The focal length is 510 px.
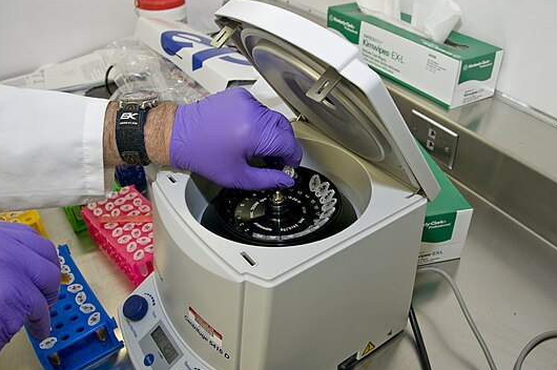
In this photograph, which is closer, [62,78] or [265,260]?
[265,260]

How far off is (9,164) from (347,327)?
610 mm

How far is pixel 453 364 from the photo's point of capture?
0.85 meters

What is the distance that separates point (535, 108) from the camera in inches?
44.9

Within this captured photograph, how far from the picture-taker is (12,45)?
60.1 inches

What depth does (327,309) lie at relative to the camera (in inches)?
26.7

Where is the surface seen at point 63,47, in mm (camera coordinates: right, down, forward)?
(-679, -433, 1613)

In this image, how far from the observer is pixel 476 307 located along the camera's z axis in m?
0.95

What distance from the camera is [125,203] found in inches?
41.2

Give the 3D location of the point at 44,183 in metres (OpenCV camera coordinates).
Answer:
(-0.41, 0.00, 0.88)

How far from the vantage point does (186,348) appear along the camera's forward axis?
2.45 ft

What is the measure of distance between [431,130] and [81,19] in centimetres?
112

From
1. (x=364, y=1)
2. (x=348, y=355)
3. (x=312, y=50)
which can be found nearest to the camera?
(x=312, y=50)

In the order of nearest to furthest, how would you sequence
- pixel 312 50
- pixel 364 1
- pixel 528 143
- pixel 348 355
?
pixel 312 50 → pixel 348 355 → pixel 528 143 → pixel 364 1

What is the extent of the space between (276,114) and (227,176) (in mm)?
130

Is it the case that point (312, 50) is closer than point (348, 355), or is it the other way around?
point (312, 50)

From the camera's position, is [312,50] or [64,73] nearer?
[312,50]

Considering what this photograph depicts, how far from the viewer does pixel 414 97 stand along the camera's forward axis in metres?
1.23

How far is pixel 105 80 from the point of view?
1.50m

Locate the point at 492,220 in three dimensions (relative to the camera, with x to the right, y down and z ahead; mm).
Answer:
(468, 77, 1129)

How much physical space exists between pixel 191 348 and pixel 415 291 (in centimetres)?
45

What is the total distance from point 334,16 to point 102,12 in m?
0.75

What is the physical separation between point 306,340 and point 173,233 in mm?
228
